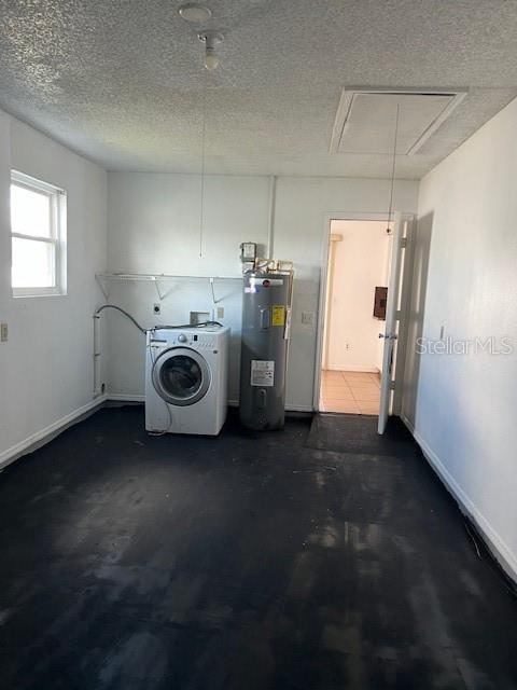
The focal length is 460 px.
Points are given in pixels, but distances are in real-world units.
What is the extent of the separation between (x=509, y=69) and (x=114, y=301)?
3.96 meters

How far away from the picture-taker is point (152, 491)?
10.1 ft

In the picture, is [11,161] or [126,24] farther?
[11,161]

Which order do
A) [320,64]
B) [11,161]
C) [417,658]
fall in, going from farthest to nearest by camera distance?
[11,161] > [320,64] > [417,658]

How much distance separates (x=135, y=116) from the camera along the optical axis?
3.11 meters

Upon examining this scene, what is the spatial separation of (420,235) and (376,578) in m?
3.22

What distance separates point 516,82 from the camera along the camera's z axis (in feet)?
7.67

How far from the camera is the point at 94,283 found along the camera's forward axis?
4641 millimetres

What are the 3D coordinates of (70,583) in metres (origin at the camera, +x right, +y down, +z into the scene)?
(-0.86, 1.09, 2.10)

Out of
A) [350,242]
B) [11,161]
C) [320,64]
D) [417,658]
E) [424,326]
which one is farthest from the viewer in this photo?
[350,242]

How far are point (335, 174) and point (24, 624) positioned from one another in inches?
165

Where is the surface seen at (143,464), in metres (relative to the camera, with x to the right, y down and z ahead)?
(-0.87, 0.90, 3.51)

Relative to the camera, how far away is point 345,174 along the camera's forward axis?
14.6 ft

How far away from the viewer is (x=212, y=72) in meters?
2.40

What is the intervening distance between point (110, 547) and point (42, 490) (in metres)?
0.86

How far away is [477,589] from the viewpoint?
2170 mm

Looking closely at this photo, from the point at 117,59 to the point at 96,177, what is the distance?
2.46 meters

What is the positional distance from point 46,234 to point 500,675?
4.10 m

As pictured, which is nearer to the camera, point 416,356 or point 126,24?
point 126,24

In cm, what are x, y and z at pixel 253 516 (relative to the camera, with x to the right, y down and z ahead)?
(-3, 103, 278)

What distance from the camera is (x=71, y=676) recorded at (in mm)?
1612

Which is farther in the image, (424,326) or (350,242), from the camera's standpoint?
(350,242)

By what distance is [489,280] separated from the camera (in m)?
2.71
